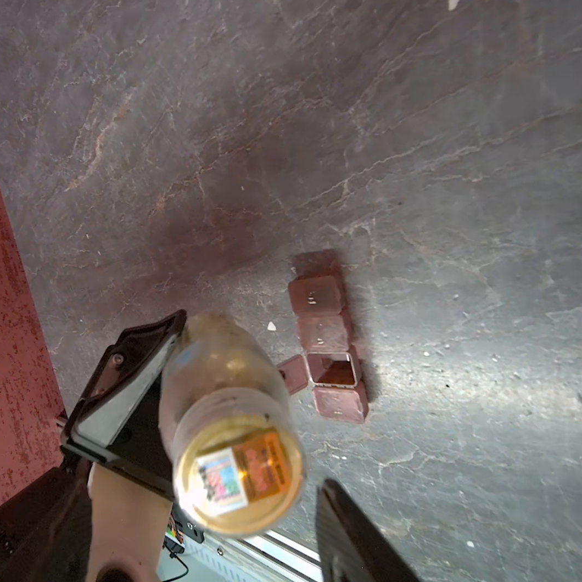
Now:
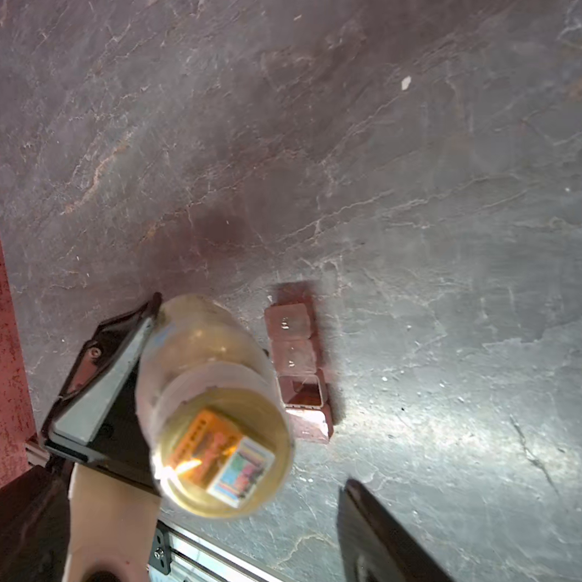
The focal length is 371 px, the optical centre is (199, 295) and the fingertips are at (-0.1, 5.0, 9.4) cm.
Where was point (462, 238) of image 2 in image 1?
[524, 190]
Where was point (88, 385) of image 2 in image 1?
[112, 391]
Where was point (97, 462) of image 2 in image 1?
[114, 463]
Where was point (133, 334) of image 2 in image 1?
[157, 348]
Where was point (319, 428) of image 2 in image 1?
[353, 408]
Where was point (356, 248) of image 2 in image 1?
[392, 210]
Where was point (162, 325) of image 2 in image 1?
[185, 344]
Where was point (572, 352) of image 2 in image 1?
out of view
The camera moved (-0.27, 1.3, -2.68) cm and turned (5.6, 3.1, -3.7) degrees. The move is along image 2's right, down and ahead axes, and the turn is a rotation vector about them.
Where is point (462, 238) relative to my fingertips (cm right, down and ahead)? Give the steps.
Match in image 1: (524, 190)
Lens distortion: small
With the camera's turn undone = (524, 190) rotated by (-5.6, -3.1, 3.7) degrees = (489, 251)
Disparity in x = 489 − 462 = 27 px
Pixels from centre = 489 − 199 = 290 px
Depth = (focal length × move right − pixels from centre × move ahead) / disparity = (371 × (-0.27) − 290 × (-2.68)) / 27 = (-100.17 − (-777.2)) / 27 = 677.03 / 27 = 25.1 cm
Right of the camera ≈ 17.8 cm
Down from the camera ≈ -3.6 cm
From the fingertips = (right, down, depth) − fingertips = (17.8, -3.6, 25.1) − (-0.1, 5.0, 9.4) = (17.9, -8.6, 15.7) cm
Between the fingers? no
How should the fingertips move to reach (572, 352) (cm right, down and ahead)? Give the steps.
Match in image 1: out of view, so can't triangulate
Depth by eye ≈ 22.3 cm
Right of the camera ≈ 22.5 cm
Down from the camera ≈ 3.2 cm
From the fingertips = (right, down, depth) − fingertips = (22.5, 3.2, 22.3) − (-0.1, 5.0, 9.4) = (22.6, -1.8, 12.9) cm
Between the fingers? no
